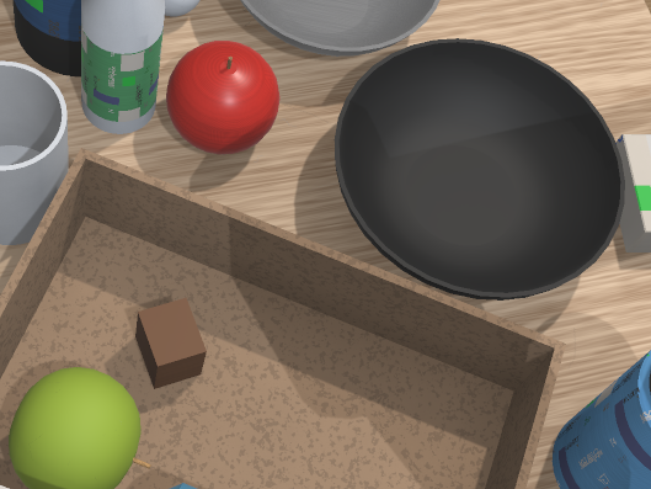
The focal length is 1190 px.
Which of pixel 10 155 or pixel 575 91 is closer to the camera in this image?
pixel 10 155

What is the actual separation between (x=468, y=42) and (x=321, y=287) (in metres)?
0.207

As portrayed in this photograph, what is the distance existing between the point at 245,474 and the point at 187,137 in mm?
216

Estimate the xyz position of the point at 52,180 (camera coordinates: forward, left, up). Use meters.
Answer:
(0.686, 0.160, 0.037)

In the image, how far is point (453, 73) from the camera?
32.10 inches

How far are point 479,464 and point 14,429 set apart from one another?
10.90 inches

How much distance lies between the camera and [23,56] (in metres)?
0.791

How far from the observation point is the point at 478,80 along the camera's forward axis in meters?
0.819

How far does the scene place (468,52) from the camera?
31.80 inches

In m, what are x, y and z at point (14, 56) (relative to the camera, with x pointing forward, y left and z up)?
(0.790, 0.210, 0.127)

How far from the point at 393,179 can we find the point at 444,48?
0.310 feet

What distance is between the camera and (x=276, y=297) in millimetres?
742

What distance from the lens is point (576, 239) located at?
77.7 centimetres

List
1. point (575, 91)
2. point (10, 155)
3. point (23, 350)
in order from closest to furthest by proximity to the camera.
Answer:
1. point (23, 350)
2. point (10, 155)
3. point (575, 91)

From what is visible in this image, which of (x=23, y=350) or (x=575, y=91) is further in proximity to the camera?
(x=575, y=91)

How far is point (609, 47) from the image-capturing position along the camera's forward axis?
88.4cm

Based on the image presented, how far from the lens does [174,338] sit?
2.218 feet
